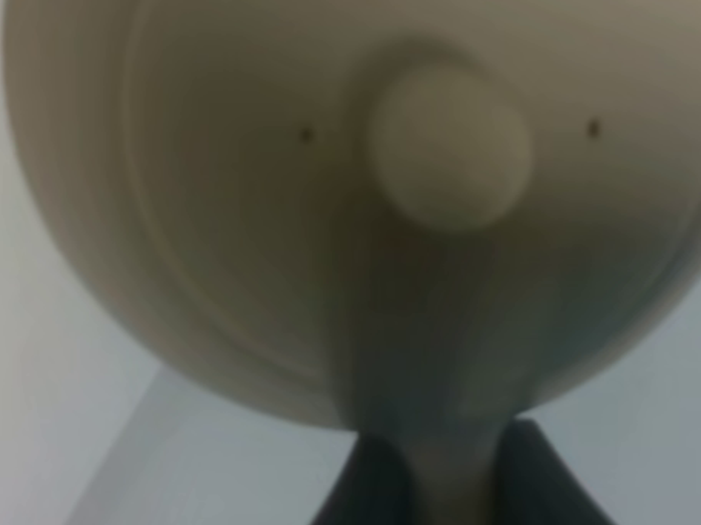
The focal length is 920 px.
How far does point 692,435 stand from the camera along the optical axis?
1.037 feet

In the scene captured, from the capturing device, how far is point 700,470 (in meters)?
0.32

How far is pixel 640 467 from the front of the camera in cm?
32.6

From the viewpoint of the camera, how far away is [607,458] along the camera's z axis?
1.078ft

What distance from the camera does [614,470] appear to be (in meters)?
0.33

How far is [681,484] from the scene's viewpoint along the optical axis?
32.4 centimetres

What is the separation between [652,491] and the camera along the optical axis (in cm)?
32.8

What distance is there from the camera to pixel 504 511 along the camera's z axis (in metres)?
0.10
